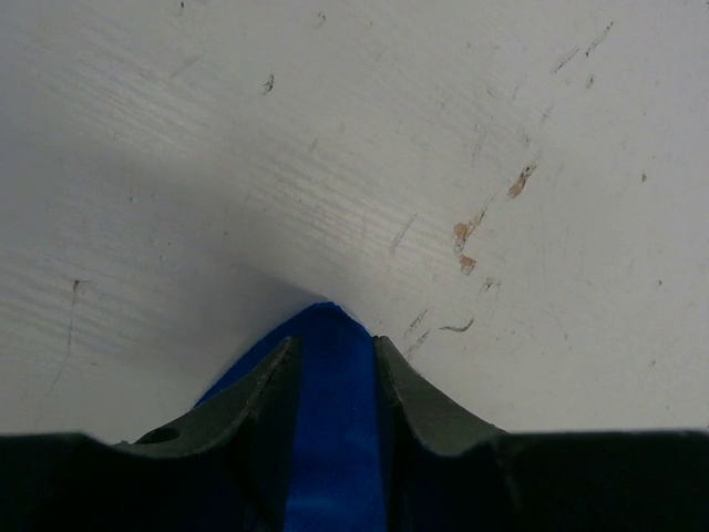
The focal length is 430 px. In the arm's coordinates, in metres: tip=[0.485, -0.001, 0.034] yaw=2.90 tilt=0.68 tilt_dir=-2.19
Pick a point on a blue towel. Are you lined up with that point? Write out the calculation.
Blue towel: pixel (336, 493)
Where the gripper would land if lowered vertically: (326, 324)
Offset right in the image ~ 0.003 m
Offset up in the image ~ -0.070 m
Image right, in the arm's axes = (cos(yaw), sin(yaw)) = (cos(2.90), sin(2.90)) = (-0.971, 0.239)
Image up, in the arm's axes = (-sin(yaw), cos(yaw)) = (-0.239, -0.971)
Move = offset right * image right + offset up * image up = 0.003 * (-0.971, 0.239) + (-0.070) * (-0.239, -0.971) = (0.014, 0.069) m
Target = tip + move = (0.485, -0.001) + (0.014, 0.069) = (0.499, 0.068) m
Distance to move = sqrt(0.014**2 + 0.069**2) = 0.070 m
Lined up (within 0.02 m)? 0.070 >= 0.02, so no
